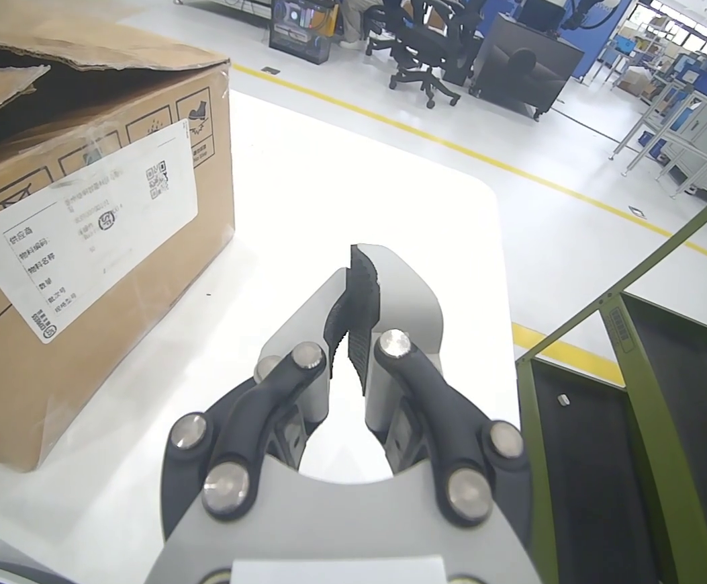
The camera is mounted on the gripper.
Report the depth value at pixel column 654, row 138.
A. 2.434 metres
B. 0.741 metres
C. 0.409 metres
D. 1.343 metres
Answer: A
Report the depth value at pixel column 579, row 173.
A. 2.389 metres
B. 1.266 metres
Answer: A
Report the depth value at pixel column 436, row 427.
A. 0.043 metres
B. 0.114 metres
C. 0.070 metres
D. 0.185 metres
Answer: C
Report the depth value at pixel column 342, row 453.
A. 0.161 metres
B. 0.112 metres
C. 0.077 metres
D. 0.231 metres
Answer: D
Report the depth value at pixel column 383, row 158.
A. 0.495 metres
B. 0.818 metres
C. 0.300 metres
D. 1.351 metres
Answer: A
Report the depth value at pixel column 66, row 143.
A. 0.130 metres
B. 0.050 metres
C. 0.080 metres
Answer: A
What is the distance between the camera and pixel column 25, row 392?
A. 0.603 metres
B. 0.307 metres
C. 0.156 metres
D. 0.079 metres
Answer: C
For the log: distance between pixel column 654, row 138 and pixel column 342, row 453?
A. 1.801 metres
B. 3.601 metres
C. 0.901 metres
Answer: B
